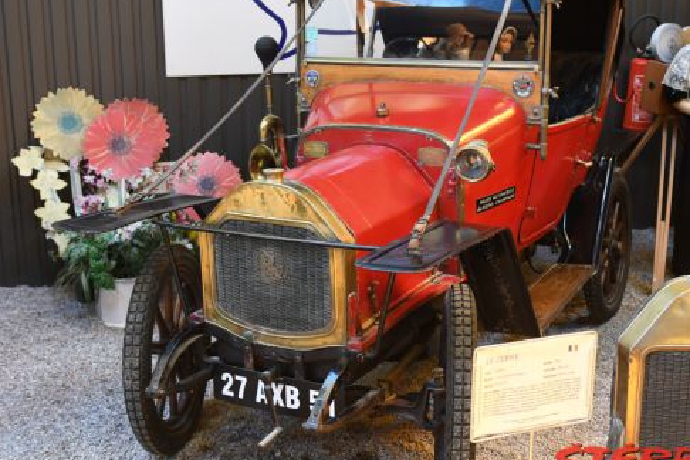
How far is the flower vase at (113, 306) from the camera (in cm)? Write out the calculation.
Endpoints: (120, 278), (108, 327)
Actual size ≈ 26.3 cm
Size in pixels = √((120 − 108)² + (327 − 278)²) = 50 px
Focal length ≈ 850 px
Distance = focal length × actual size / size in pixels = 850 × 26.3 / 50 = 447.1 cm
